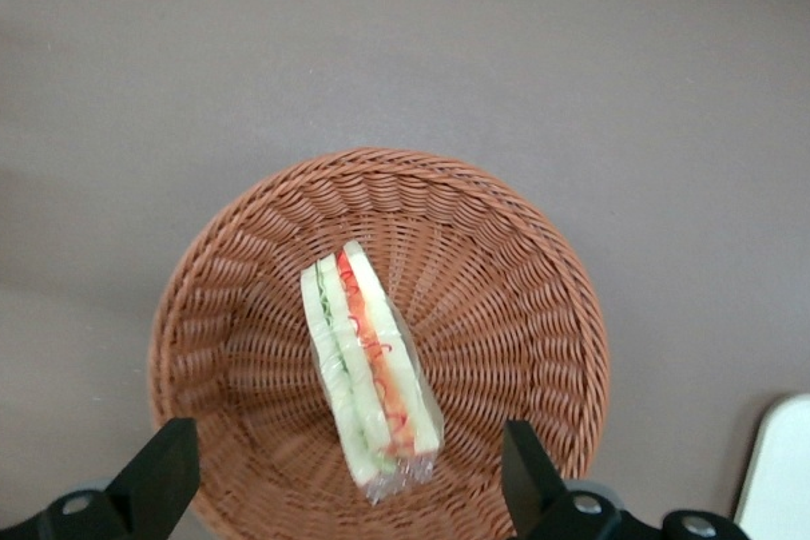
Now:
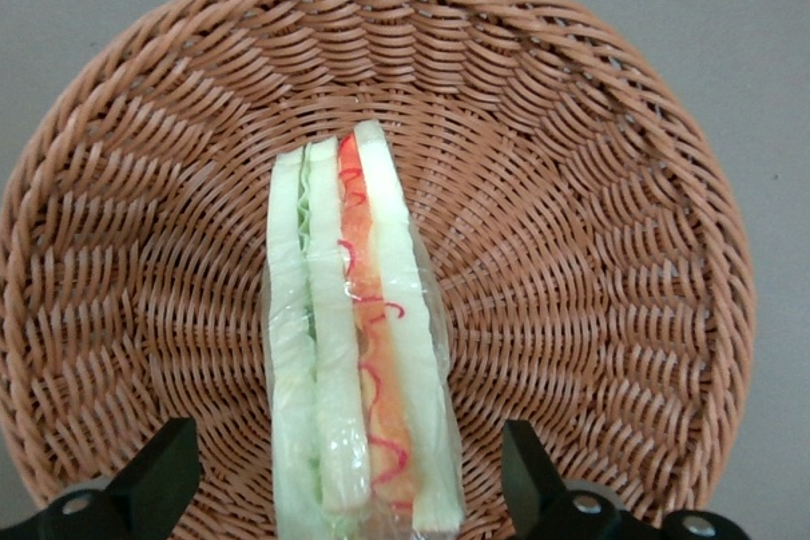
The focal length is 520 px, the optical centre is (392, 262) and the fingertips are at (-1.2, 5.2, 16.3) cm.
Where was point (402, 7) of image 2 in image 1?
[356, 178]
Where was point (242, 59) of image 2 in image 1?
[271, 222]
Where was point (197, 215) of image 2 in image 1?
[257, 317]
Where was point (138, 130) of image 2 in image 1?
[218, 275]
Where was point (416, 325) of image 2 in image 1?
[399, 353]
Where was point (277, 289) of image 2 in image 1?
[321, 350]
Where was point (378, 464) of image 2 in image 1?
[392, 425]
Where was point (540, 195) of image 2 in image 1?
[465, 259]
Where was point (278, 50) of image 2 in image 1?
[290, 213]
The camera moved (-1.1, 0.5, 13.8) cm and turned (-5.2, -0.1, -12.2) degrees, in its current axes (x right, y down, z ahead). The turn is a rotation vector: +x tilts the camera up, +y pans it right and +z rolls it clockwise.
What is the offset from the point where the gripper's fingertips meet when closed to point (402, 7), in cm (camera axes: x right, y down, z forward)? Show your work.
Match in image 1: (356, 178)
Lens distortion: small
Corrected for the turn = (356, 178) rotated by (5.2, 0.1, 12.2) degrees = (380, 123)
Parallax in y = 123 - 7 = 116 px
Pixels from centre = 123 - 262 = -139 px
Depth = (focal length · move down - pixels from centre · move ahead) / parallax = (520 · 0.5 - (-139) · 13.8) / 116 = (260 - (-1918.2)) / 116 = 2178.2 / 116 = 18.8 cm
Right of the camera = (x - centre x) · depth / focal length = (402 - 392) · 18.8 / 520 = 0.4 cm
Down from the camera = (y - centre y) · depth / focal length = (7 - 262) · 18.8 / 520 = -9.2 cm
From the fingertips = (right, down, depth) - fingertips = (0.4, -9.2, 18.8) - (-1.2, 5.2, 16.3) = (1.6, -14.4, 2.5) cm
If I closed now, would that point be between the fingertips? no
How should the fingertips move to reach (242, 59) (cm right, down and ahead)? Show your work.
Match in image 1: (271, 222)
Lens distortion: small
Corrected for the turn = (271, 222) rotated by (5.2, 0.1, 12.2) degrees = (287, 149)
Parallax in y = 149 - 59 = 90 px
Pixels from centre = 149 - 262 = -113 px
Depth = (focal length · move down - pixels from centre · move ahead) / parallax = (520 · 0.5 - (-113) · 13.8) / 90 = (260 - (-1559.4)) / 90 = 1819.4 / 90 = 20.2 cm
Right of the camera = (x - centre x) · depth / focal length = (242 - 392) · 20.2 / 520 = -5.8 cm
Down from the camera = (y - centre y) · depth / focal length = (59 - 262) · 20.2 / 520 = -7.9 cm
From the fingertips = (right, down, depth) - fingertips = (-5.8, -7.9, 20.2) - (-1.2, 5.2, 16.3) = (-4.6, -13.1, 3.9) cm
If I closed now, would that point be between the fingertips? no
